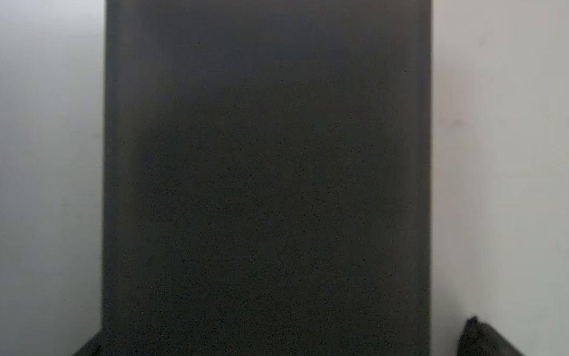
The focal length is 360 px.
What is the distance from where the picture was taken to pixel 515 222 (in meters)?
0.10

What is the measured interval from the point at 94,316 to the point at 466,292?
0.332ft

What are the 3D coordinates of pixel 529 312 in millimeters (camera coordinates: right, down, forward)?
(67, 34, 101)

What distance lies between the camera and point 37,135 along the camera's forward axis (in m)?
0.10

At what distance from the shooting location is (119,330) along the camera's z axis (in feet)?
0.24

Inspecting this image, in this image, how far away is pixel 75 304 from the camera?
10.2cm

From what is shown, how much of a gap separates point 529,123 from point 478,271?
0.04 metres

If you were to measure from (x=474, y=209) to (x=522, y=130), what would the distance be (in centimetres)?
2.4

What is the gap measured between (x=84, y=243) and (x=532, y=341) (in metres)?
0.12

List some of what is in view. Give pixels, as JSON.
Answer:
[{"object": "black pencil case", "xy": [271, 146]}]

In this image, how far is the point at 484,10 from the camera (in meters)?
0.09

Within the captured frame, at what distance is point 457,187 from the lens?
0.321ft

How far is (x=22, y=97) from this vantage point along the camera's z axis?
0.10 metres

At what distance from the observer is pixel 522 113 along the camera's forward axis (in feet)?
0.31

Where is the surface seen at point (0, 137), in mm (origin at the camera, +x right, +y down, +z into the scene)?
(-76, -10, 97)
